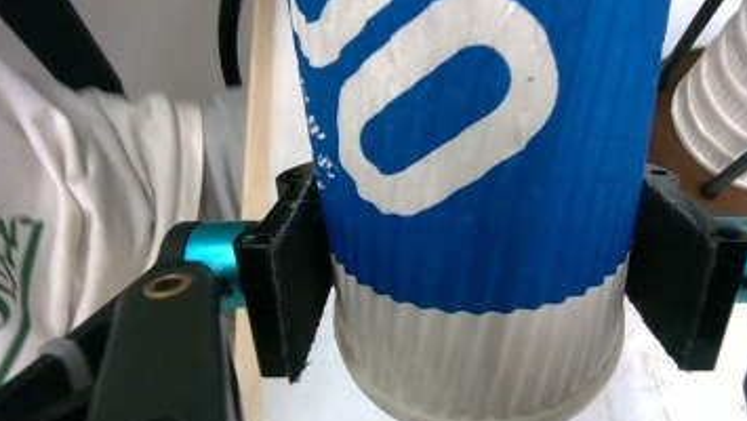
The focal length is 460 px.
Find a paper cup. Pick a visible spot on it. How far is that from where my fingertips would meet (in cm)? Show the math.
Where the fingertips would meet: pixel (471, 242), depth ≈ 11.2 cm
Paper cup: pixel (480, 66), depth ≈ 5.8 cm
Ahead = object depth − fingertip depth = 5.8 − 11.2 = -5.4 cm
Right of the fingertips ≈ -0.3 cm
Down from the fingertips ≈ -2.6 cm
Total distance = √(ahead² + right² + down²) = √((-5.4)² + (-0.3)² + (-2.6)²) = 6.0 cm
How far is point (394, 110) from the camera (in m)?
0.063
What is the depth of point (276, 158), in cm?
23.3
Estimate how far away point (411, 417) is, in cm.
8.6
